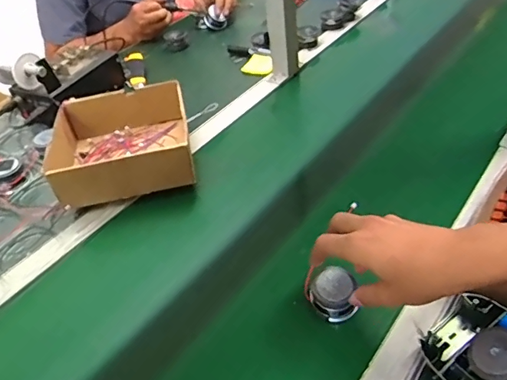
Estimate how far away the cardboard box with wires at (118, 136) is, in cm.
72.5
